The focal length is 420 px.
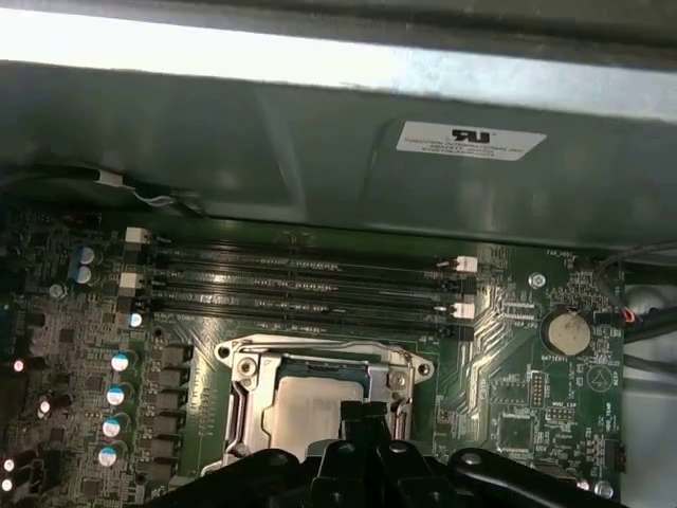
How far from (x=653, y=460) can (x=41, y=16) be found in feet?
0.929

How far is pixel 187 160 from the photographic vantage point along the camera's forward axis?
0.134 meters

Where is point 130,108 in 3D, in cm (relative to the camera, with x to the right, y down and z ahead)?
(-4.8, -3.5, 9.7)

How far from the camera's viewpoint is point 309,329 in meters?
0.197

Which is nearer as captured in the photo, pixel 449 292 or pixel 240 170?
pixel 240 170

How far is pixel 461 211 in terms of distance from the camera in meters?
0.159

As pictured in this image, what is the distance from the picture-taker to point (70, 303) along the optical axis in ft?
0.647

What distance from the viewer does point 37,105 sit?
10.0cm

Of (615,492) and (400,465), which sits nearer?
(400,465)

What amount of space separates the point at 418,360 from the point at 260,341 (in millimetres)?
74

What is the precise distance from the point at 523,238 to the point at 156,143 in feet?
0.531

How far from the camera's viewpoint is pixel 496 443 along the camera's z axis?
0.637ft

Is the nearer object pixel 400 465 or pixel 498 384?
pixel 400 465

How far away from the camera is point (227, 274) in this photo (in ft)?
0.652

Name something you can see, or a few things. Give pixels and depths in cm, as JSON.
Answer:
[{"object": "round coin battery", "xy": [566, 333], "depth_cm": 19.4}]

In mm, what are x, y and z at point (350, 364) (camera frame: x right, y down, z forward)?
(7, 48, 192)

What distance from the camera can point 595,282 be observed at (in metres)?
0.203

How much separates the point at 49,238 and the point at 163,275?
0.198 feet
